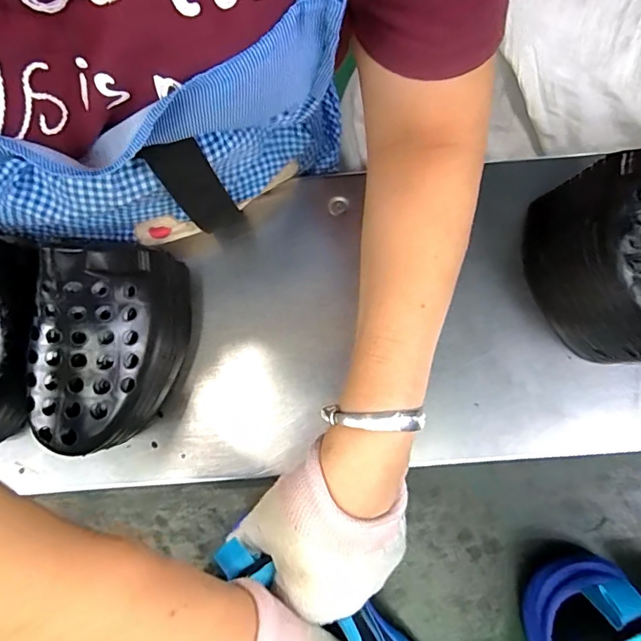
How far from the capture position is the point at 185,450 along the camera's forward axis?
1.198ft

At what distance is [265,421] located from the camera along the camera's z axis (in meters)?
0.366

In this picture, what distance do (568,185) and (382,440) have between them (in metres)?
0.220

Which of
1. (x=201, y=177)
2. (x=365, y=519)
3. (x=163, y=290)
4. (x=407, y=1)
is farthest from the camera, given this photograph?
(x=163, y=290)

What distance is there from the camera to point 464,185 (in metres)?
0.273

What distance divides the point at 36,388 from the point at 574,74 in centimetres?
70.0

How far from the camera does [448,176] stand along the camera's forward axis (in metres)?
0.267

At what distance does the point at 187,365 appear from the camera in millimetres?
376

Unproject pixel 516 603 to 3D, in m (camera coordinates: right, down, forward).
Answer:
(0.141, 0.200, 0.369)

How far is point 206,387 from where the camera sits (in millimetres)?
371

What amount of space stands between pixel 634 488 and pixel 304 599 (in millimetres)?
262

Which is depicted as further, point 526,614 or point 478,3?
point 526,614

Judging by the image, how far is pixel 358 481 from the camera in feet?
0.818

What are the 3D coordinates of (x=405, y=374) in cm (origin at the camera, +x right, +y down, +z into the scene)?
(4.4, 2.7, 25.7)

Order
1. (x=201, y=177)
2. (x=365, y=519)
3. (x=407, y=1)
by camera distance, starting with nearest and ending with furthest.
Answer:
(x=407, y=1) < (x=365, y=519) < (x=201, y=177)

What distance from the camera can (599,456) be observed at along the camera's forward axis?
0.368m

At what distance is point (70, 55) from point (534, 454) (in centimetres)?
37.6

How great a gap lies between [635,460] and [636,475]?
0.011m

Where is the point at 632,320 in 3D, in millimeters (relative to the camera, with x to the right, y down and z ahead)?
(189, -2, 293)

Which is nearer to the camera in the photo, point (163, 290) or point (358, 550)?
point (358, 550)

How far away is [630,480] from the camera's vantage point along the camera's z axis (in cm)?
37.0

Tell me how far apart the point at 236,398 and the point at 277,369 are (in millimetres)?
38

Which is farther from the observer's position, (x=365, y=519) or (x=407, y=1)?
(x=365, y=519)
